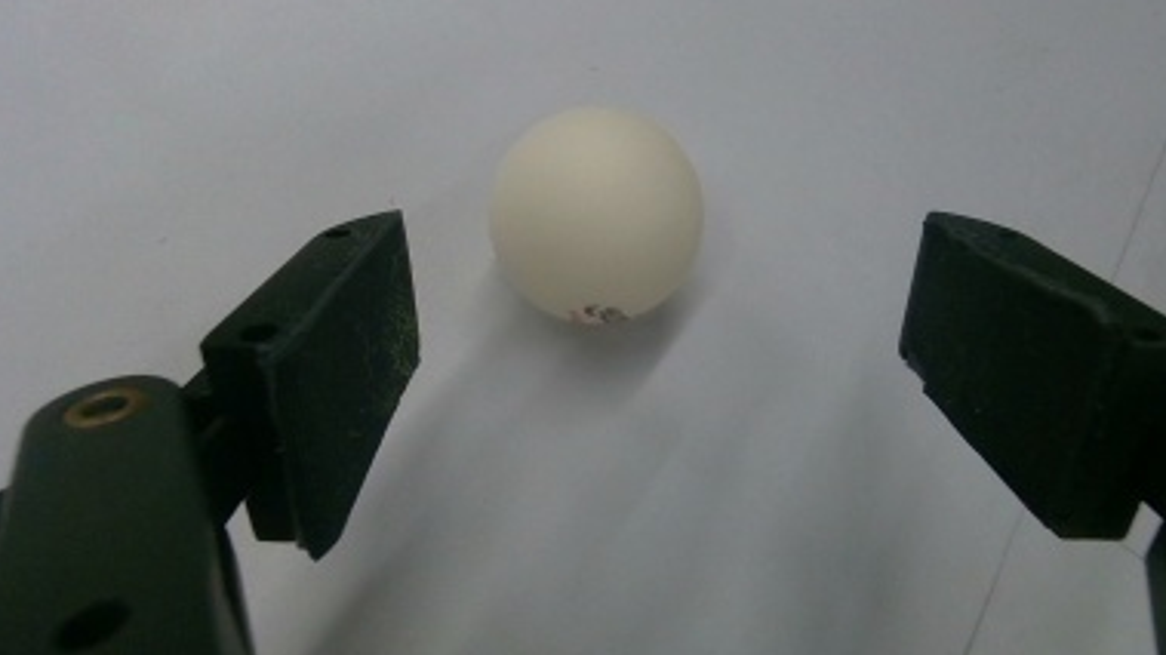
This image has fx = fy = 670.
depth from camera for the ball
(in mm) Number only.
107
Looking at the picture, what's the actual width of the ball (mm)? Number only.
37
